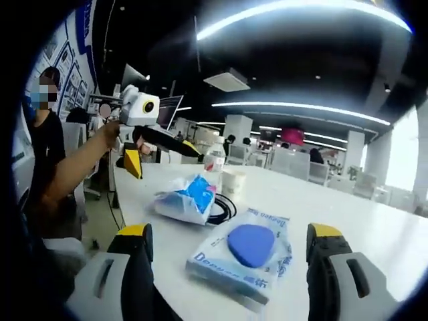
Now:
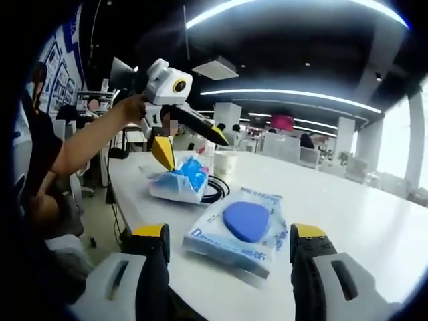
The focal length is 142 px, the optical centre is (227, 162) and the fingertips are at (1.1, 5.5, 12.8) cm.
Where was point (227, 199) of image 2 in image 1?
[233, 221]
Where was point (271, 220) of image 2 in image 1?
[276, 244]
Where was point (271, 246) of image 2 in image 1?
[274, 272]
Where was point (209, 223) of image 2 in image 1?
[213, 247]
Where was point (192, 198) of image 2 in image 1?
[197, 219]
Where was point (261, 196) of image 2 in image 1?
[267, 218]
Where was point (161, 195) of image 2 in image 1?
[166, 213]
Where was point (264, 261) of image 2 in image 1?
[265, 289]
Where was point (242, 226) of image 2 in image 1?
[246, 250]
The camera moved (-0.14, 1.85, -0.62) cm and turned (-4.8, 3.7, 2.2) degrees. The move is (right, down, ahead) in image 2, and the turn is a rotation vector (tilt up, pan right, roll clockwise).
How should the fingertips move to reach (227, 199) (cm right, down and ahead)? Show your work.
In image 1: (233, 221)
Lens distortion: small
Corrected for the turn = (233, 221) rotated by (4.8, -3.7, -2.2) degrees = (226, 207)
Parallax in y = 207 - 199 = 8 px, too small to triangulate
Depth by eye ≈ 26.5 cm
Right of the camera = (x - centre x) · depth / focal length = (227 - 227) · 26.5 / 142 = 0.0 cm
Down from the camera = (y - centre y) · depth / focal length = (199 - 162) · 26.5 / 142 = 6.9 cm
Offset = (right, down, depth) - fingertips = (0.0, 6.9, 26.5) - (1.1, 5.5, 12.8) = (-1.1, 1.4, 13.7) cm
Between the fingers? no
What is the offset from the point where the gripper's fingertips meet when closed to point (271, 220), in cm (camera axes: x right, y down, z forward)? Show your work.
In image 1: (276, 244)
Lens distortion: too large to triangulate
Depth by eye ≈ 23.7 cm
Right of the camera ≈ 7.9 cm
Down from the camera ≈ 10.6 cm
Offset = (right, down, depth) - fingertips = (7.9, 10.6, 23.7) - (1.1, 5.5, 12.8) = (6.8, 5.1, 10.9) cm
Between the fingers? no
